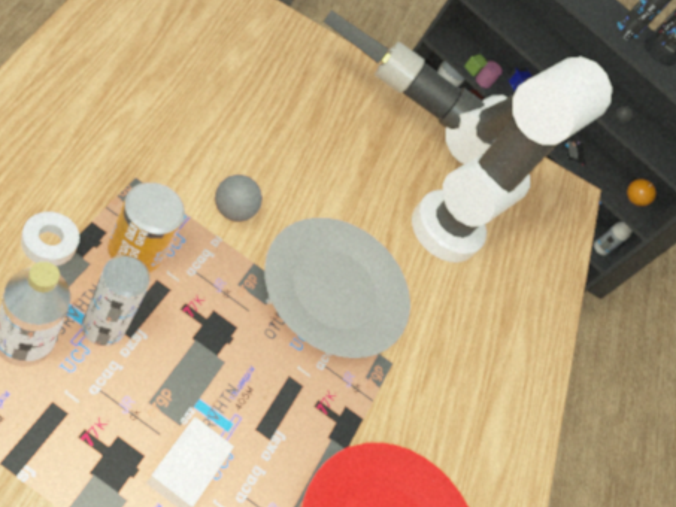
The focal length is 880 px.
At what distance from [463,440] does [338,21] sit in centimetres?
65.1

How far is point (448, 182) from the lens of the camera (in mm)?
1273

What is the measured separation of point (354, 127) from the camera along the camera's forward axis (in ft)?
4.68

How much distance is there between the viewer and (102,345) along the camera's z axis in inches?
41.21

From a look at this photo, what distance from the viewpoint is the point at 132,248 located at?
1.07m

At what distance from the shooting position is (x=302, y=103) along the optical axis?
1407 millimetres

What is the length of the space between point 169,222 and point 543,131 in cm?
48.7

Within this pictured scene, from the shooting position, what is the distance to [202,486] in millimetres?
989

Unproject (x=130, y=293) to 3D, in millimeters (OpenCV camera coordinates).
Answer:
(-226, 43, 954)

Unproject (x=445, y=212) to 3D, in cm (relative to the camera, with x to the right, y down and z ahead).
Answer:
(16.1, -6.2, 132.6)

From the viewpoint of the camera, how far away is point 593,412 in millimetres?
2548

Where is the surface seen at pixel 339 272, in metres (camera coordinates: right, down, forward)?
(0.002, 0.026, 1.255)

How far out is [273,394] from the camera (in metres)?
1.12

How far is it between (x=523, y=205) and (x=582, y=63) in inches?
15.50

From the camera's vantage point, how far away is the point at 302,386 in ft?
3.74
